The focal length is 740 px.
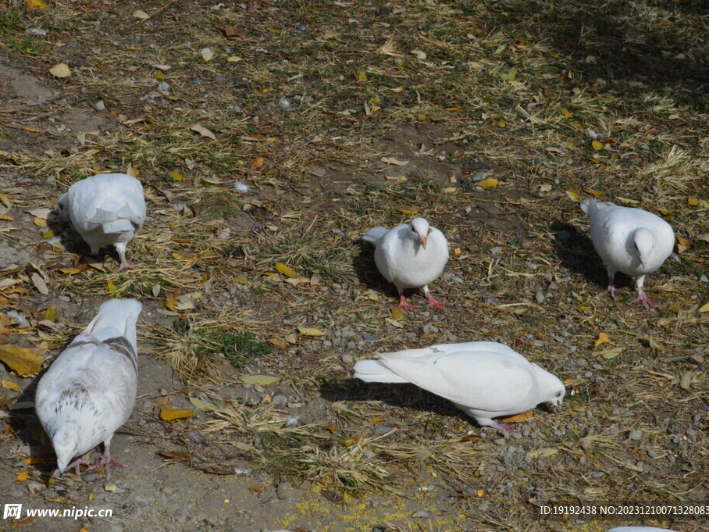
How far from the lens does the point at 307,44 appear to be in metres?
7.39

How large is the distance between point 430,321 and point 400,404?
0.77 metres

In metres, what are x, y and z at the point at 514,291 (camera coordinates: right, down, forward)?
(1.12, 0.18, 5.21)

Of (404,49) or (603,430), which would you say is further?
(404,49)

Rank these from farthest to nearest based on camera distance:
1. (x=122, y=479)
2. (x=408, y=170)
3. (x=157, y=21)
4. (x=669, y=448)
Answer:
(x=157, y=21) > (x=408, y=170) > (x=669, y=448) > (x=122, y=479)

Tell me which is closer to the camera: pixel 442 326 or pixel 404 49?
pixel 442 326

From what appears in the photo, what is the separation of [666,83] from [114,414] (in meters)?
6.61

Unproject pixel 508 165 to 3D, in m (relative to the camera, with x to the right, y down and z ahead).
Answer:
(1.32, -0.87, 6.36)

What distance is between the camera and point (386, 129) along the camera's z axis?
6573mm

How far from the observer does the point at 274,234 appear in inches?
210

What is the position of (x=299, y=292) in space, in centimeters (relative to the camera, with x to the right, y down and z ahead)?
(-37, 18, 495)

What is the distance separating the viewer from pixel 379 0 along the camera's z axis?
27.0ft

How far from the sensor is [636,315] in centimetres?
509

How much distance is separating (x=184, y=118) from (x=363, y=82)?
1791 millimetres

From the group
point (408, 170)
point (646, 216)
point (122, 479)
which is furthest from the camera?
point (408, 170)

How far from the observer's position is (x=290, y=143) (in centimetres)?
626

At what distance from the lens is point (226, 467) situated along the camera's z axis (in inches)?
145

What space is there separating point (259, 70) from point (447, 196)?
2335 millimetres

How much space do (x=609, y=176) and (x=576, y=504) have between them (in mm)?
3393

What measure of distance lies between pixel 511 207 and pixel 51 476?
3.94 m

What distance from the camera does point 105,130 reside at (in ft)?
19.5

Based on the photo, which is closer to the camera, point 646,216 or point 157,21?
point 646,216

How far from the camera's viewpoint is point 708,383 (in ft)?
15.1
